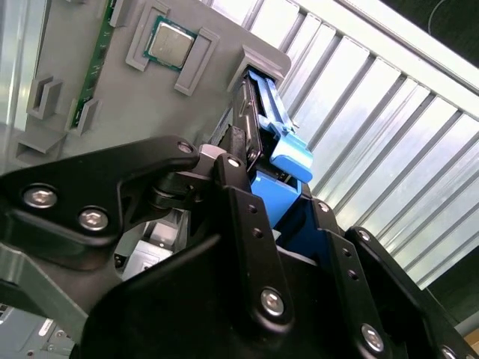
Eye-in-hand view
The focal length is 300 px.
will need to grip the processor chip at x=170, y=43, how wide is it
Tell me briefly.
Measured across, the processor chip at x=170, y=43 comes to 3.4 cm.

